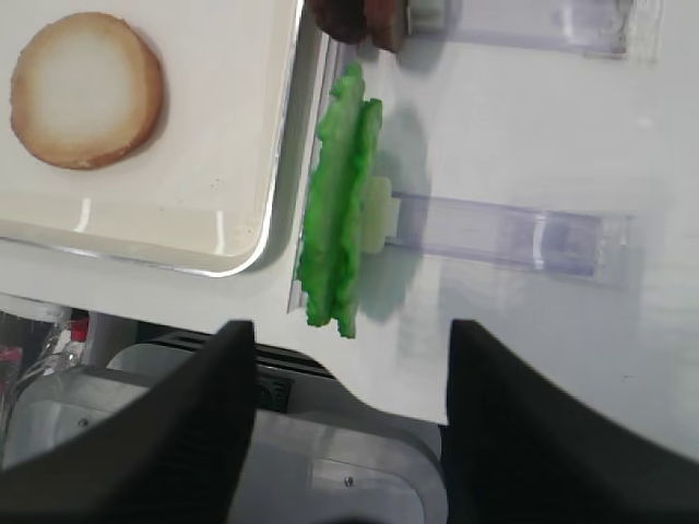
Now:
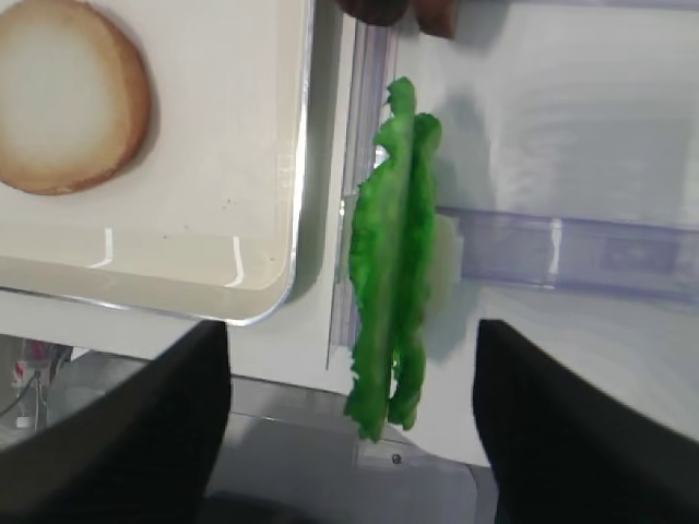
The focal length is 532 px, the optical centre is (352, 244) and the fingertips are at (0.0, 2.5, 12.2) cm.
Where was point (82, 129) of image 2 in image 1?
[106, 114]
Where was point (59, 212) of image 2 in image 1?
[75, 186]
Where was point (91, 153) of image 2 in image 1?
[110, 133]
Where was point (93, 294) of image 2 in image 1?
[91, 249]
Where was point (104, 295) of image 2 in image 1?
[102, 250]
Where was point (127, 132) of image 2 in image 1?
[142, 118]
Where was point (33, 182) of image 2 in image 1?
[58, 156]
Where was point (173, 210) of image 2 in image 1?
[170, 187]
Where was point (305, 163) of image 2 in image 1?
[281, 147]
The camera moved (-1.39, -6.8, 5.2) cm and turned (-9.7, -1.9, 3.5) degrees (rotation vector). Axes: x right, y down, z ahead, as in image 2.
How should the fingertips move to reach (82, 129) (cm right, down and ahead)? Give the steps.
Same point in image 1: (106, 114)
Lens distortion: small
Without the rotation = (106, 114) rotated by (9.7, 1.9, -3.5) degrees = (104, 32)
Disparity in y = 32 - 129 = -97 px
Pixels from centre = 32 - 244 = -212 px
Depth = (focal length · move down - pixels from centre · move ahead) / disparity = (532 · (-6.8) - (-212) · 5.2) / (-97) = (-3617.6 - (-1102.4)) / (-97) = -2515.2 / (-97) = 25.9 cm
Right of the camera = (x - centre x) · depth / focal length = (82 - 352) · 25.9 / 532 = -13.1 cm
Down from the camera = (y - centre y) · depth / focal length = (129 - 244) · 25.9 / 532 = -5.6 cm
Offset = (right, down, depth) - fingertips = (-13.1, -5.6, 25.9) - (0.0, 2.5, 12.2) = (-13.1, -8.1, 13.7) cm
If I closed now, would that point be between the fingertips? no
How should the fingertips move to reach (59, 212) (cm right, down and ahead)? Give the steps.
Same point in image 1: (75, 186)
Lens distortion: small
Without the rotation = (75, 186) rotated by (9.7, 1.9, -3.5) degrees = (83, 111)
Disparity in y = 111 - 212 = -101 px
Pixels from centre = 111 - 244 = -133 px
Depth = (focal length · move down - pixels from centre · move ahead) / disparity = (532 · (-6.8) - (-133) · 5.2) / (-101) = (-3617.6 - (-691.6)) / (-101) = -2926 / (-101) = 29.0 cm
Right of the camera ≈ -15.8 cm
Down from the camera ≈ -1.8 cm
Offset = (right, down, depth) - fingertips = (-15.8, -1.8, 29.0) - (0.0, 2.5, 12.2) = (-15.8, -4.3, 16.8) cm
If I closed now, would that point be between the fingertips? no
